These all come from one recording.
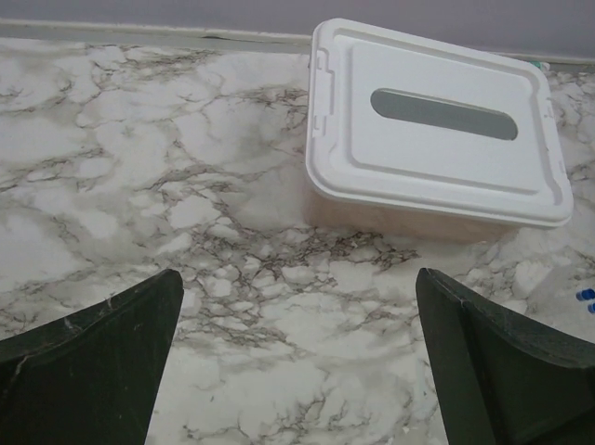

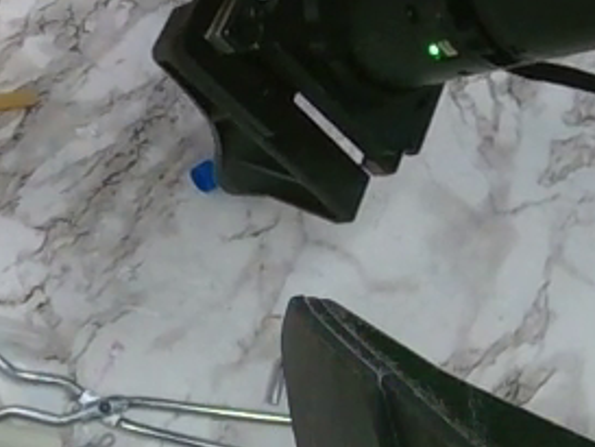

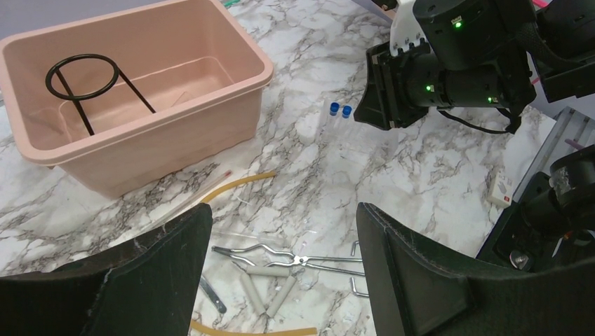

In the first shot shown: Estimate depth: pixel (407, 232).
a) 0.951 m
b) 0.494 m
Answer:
b
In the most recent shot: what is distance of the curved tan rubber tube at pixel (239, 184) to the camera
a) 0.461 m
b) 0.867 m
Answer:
a
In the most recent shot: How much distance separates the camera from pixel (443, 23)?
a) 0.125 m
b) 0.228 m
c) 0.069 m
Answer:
b
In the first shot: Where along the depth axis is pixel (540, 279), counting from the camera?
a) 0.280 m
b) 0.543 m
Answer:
b
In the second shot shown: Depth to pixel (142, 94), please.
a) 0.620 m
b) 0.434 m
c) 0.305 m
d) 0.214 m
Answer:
b
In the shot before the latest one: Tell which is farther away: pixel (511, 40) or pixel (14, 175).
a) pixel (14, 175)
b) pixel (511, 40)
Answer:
a
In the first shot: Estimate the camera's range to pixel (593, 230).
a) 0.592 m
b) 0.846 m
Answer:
a
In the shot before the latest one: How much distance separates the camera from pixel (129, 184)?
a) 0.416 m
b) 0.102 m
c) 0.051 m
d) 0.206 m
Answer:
a
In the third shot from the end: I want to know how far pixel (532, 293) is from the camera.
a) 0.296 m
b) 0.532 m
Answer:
b
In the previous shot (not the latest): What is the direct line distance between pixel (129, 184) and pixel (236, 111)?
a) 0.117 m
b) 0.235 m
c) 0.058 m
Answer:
a
